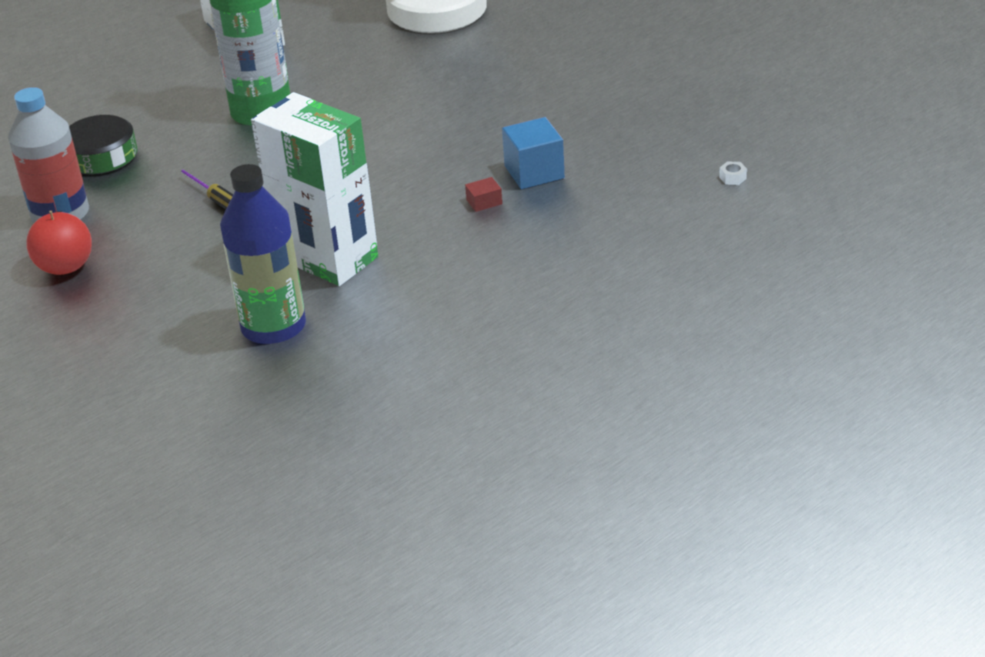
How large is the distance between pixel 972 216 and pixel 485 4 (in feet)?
2.406

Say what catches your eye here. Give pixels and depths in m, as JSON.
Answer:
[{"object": "bottle", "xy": [45, 158], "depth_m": 1.810}]

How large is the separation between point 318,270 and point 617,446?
40.9 cm

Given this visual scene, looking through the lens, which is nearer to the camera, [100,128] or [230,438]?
[230,438]

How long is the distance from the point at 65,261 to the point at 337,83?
0.470 metres

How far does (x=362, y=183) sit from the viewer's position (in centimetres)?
171.5

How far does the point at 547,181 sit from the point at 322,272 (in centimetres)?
28.9

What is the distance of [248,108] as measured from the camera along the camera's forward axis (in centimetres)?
199.7

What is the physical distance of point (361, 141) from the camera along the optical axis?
1.690 meters

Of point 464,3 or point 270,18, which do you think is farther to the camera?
point 464,3

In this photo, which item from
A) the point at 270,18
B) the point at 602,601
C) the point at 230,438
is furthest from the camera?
the point at 270,18

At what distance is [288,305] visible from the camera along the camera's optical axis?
5.447 feet

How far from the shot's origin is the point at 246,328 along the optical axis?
5.500ft

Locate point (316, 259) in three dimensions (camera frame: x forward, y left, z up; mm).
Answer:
(1745, 183, 72)

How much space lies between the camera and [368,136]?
1.975 meters

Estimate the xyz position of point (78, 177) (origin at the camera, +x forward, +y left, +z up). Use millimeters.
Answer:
(1856, 458, 168)

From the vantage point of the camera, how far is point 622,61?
207.8 cm

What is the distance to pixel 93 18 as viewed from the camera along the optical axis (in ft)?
7.393
